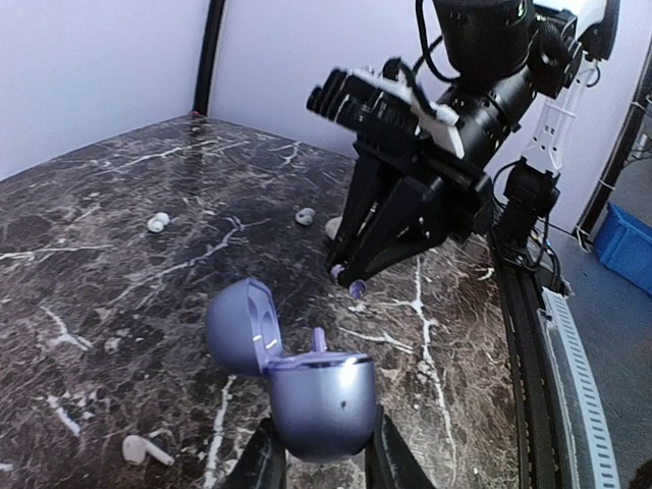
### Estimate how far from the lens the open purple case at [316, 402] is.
It's roughly 7.2 cm from the lens.

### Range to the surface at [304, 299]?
It's about 32.7 cm away.

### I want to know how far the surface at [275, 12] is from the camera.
Its depth is about 69.3 cm.

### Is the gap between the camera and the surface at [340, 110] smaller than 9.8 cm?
no

